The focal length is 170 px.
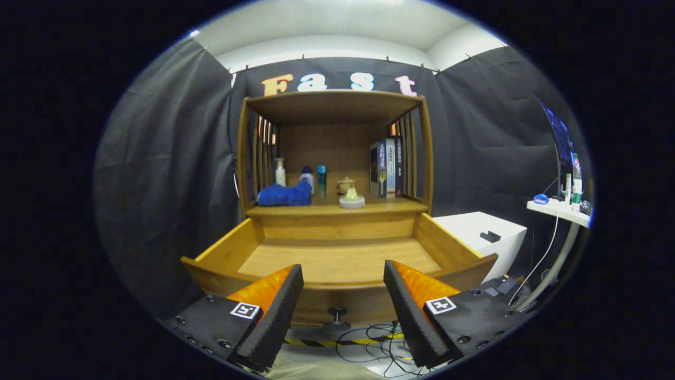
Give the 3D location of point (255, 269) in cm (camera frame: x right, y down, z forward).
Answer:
(-20.9, 21.7, 32.7)

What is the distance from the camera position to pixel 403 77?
3.598ft

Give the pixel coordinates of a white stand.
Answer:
(561,211)

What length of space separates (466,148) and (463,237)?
0.993 m

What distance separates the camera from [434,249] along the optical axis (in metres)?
0.356

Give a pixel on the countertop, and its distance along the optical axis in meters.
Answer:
(337,210), 0.485 meters

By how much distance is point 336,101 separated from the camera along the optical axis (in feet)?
1.500

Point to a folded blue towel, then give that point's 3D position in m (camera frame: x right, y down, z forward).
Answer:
(285, 195), at (-0.181, 0.013, 0.517)

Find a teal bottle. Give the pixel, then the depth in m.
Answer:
(321,178), 0.751 m

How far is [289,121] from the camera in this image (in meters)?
0.630

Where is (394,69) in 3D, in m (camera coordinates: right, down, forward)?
(0.468, -1.264, 1.077)

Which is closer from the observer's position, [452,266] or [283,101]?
[452,266]

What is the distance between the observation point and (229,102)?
1002 millimetres

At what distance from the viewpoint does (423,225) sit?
0.437 metres

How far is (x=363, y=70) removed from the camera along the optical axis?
3.494 feet

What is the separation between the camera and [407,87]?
3.639 feet

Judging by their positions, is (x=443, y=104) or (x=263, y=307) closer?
(x=263, y=307)

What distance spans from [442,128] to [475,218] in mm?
819

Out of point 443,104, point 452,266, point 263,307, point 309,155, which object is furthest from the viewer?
point 443,104

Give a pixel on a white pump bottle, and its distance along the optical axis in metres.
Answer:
(280, 172), 0.705 metres

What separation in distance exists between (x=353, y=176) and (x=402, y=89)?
1.045m

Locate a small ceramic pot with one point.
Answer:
(345, 184)

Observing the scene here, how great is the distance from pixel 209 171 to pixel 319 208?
1.013m
